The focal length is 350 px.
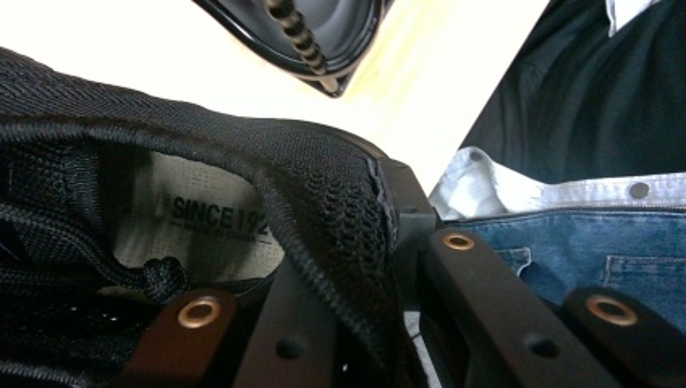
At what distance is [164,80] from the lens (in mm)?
433

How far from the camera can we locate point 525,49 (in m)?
0.457

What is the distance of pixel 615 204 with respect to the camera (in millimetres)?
378

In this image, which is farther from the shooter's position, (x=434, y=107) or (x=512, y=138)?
(x=512, y=138)

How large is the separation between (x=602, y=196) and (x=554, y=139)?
0.275 ft

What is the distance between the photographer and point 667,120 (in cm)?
34.9

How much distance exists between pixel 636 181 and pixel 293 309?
0.440m

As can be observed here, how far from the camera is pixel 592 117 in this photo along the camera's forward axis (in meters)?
0.396

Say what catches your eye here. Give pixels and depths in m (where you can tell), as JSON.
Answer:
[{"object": "pale table", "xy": [122, 49], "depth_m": 0.434}, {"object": "pale insole", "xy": [199, 215]}, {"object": "knotted black lace", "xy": [157, 275]}, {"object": "black mesh shoe", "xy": [160, 201]}, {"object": "black ridged stand", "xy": [292, 21], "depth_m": 0.218}, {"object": "light shirt hem", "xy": [486, 185], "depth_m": 0.460}]

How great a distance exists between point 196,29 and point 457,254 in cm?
45.4

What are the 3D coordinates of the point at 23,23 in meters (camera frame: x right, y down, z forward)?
(-0.404, -0.216, 0.442)

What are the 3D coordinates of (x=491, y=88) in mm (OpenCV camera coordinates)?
(168, -121, 397)

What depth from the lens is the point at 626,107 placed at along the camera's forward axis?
376mm

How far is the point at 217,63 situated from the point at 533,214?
0.425 m

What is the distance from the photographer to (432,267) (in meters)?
0.077

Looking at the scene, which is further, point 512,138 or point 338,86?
point 512,138

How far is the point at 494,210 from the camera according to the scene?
1.518ft

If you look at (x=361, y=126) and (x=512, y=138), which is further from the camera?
(x=512, y=138)
